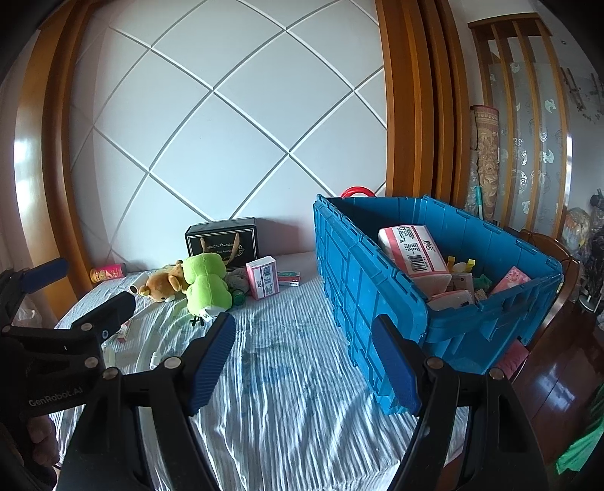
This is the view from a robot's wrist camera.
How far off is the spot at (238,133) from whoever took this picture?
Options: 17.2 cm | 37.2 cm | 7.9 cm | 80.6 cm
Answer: 80.6 cm
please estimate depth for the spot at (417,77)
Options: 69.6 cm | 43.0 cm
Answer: 69.6 cm
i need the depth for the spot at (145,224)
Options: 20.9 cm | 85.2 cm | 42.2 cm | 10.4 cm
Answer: 85.2 cm
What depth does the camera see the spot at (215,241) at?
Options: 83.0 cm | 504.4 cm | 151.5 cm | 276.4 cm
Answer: 83.0 cm
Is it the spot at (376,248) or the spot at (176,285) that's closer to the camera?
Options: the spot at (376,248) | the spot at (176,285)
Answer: the spot at (376,248)
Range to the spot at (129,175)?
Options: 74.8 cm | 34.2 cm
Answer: 74.8 cm
